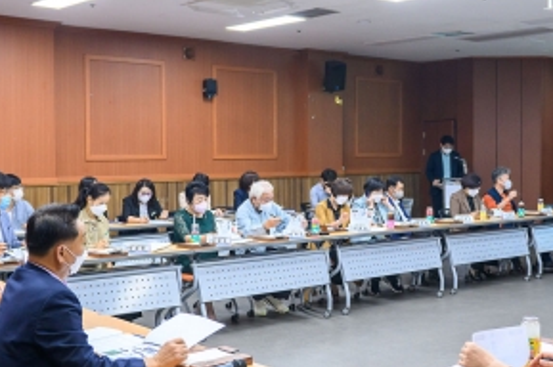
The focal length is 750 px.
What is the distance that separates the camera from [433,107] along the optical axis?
45.3 ft

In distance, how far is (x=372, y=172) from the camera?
43.9ft

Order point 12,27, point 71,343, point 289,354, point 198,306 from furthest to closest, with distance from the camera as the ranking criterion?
1. point 12,27
2. point 198,306
3. point 289,354
4. point 71,343

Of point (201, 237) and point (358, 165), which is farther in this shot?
point (358, 165)

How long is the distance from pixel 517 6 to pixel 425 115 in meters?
5.56

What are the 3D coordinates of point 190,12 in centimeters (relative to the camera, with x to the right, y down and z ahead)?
(-100, -202, 906)

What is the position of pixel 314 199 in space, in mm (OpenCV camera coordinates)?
(501, 207, 9683)

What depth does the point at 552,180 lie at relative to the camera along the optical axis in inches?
521

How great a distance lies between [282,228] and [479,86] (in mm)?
6938

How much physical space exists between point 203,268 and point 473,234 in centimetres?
352

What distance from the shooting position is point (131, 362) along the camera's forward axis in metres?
2.57

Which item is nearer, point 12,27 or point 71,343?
point 71,343

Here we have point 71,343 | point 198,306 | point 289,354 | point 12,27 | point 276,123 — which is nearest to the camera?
point 71,343

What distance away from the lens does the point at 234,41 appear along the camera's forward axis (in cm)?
1135

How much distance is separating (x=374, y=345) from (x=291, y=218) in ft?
6.42

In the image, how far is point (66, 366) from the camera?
2.45 meters

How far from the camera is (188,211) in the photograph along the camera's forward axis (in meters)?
7.13

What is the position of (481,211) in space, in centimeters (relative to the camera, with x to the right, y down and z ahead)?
(255, 35, 918)

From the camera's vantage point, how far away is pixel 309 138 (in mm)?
12133

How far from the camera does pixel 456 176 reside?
42.1 ft

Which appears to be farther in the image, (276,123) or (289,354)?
(276,123)

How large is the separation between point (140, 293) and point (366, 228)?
2708mm

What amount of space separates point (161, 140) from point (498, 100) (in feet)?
19.6
